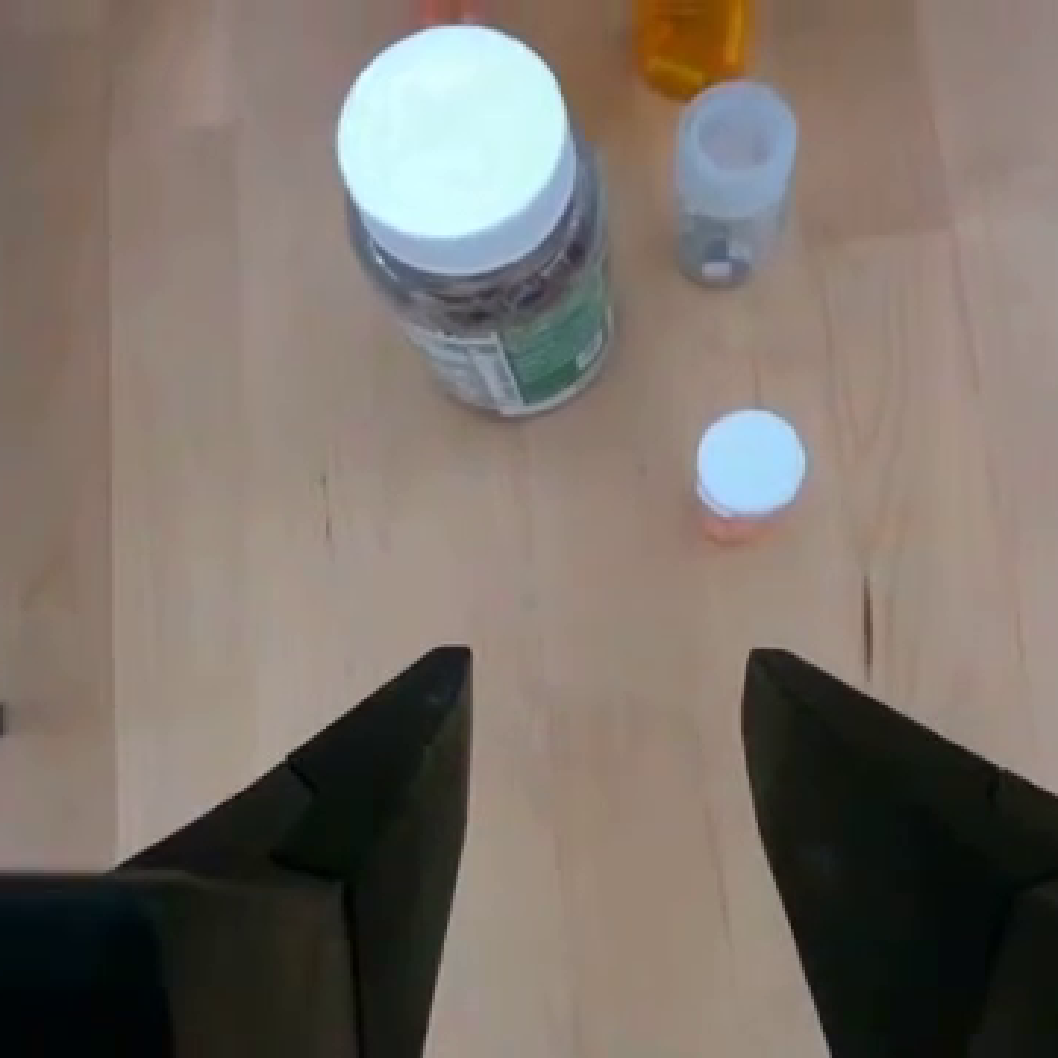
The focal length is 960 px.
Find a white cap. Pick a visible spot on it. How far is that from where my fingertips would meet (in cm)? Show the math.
Where the fingertips would meet: pixel (611, 706), depth ≈ 11.0 cm
White cap: pixel (459, 160), depth ≈ 19.8 cm
Forward = object depth - fingertip depth = 19.8 - 11.0 = 8.8 cm
Right of the fingertips ≈ -2.3 cm
Down from the fingertips ≈ -9.8 cm
Distance = sqrt(forward^2 + right^2 + down^2) = sqrt(8.8^2 + (-2.3)^2 + (-9.8)^2) = 13.4 cm
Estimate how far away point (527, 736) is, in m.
0.290
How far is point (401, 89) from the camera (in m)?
0.201
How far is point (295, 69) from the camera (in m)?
0.333
